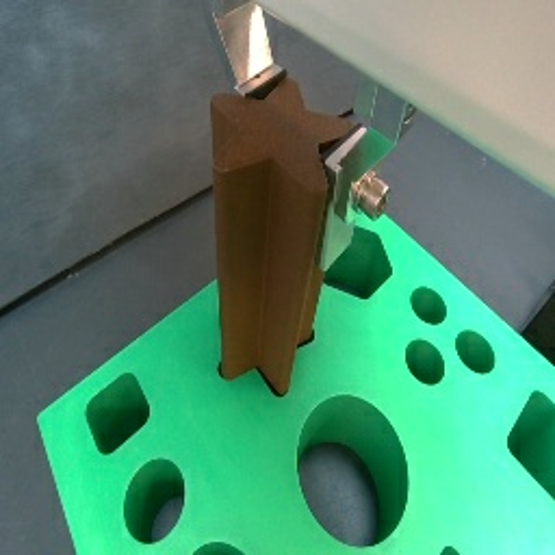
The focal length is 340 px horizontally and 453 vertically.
Camera distance of the surface at (204, 27)? Roughly is fine. Write numbers in words. -> Thirty-one centimetres
Quick one: depth of the surface at (152, 352)? Roughly is fine. Write numbers in words. -> Eighteen centimetres
what depth is the surface at (445, 96) at
Roughly is fine. Write numbers in words. -> Seven centimetres
Looking at this photo, what's the depth of the surface at (332, 402)? Roughly is fine. Write numbers in words. -> Eighteen centimetres
